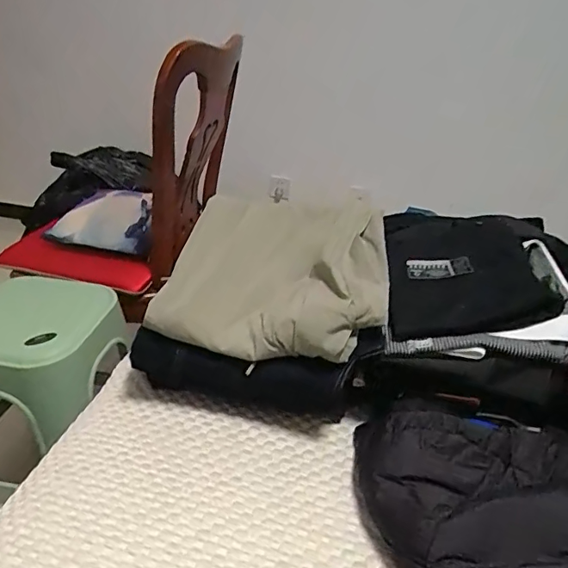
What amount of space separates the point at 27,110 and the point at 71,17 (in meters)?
0.467

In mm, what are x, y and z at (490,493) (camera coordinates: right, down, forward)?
(220, 223, 514)

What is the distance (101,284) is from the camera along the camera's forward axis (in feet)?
3.509

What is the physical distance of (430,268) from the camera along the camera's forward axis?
2.452ft

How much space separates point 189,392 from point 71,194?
1332mm

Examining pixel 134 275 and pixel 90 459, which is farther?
pixel 134 275

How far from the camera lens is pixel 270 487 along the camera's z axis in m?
0.573

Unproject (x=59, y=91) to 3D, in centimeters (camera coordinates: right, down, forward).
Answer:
(-76.7, -65.8, 162.2)

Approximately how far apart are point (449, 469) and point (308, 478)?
164mm

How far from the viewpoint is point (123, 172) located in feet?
5.589

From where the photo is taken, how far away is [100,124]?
5.339 ft

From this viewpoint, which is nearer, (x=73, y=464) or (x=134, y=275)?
(x=73, y=464)

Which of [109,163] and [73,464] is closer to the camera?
[73,464]

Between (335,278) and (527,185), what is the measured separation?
61.8cm

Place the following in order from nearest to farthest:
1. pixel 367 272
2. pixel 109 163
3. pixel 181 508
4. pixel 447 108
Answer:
1. pixel 181 508
2. pixel 367 272
3. pixel 447 108
4. pixel 109 163

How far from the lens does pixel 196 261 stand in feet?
2.167

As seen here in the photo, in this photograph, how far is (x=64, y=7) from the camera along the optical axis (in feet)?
4.615

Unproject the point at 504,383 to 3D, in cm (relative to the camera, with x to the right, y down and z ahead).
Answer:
(26.9, 12.1, 58.7)

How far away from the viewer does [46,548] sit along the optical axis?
1.635 feet

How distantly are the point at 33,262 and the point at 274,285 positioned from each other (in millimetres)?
745

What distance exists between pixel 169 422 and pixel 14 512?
199mm

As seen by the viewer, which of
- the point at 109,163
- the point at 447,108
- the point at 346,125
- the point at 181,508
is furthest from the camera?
the point at 109,163

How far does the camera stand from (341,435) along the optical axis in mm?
649
